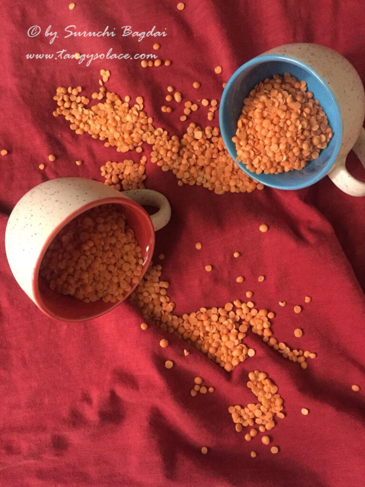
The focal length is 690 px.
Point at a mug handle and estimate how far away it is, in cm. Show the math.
Pixel: (152, 202)
Opposite edges: (129, 189), (168, 220)
Size in pixels = √((168 - 129)² + (220 - 189)²) = 50 px
Real size ≈ 3.3 cm
Depth = focal length × real size / size in pixels = 690 × 3.3 / 50 = 45.5 cm
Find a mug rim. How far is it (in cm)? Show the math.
Pixel: (331, 95)
Opposite edges: (255, 57), (308, 186)
Size in pixels = √((308 - 255)² + (186 - 57)²) = 139 px
Real size ≈ 8.4 cm
Depth = focal length × real size / size in pixels = 690 × 8.4 / 139 = 41.7 cm
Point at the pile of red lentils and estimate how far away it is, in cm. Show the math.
Pixel: (210, 324)
Opposite edges: (131, 295), (313, 357)
Size in pixels = √((313 - 131)² + (357 - 295)²) = 192 px
Real size ≈ 13.0 cm
Depth = focal length × real size / size in pixels = 690 × 13.0 / 192 = 46.7 cm
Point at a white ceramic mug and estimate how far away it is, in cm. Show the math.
Pixel: (54, 217)
Opposite edges: (12, 269), (154, 190)
Size in pixels = √((154 - 12)² + (269 - 190)²) = 162 px
Real size ≈ 9.5 cm
Depth = focal length × real size / size in pixels = 690 × 9.5 / 162 = 40.5 cm
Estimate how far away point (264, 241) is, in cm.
47.1
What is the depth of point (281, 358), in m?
0.462
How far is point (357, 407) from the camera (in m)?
0.452
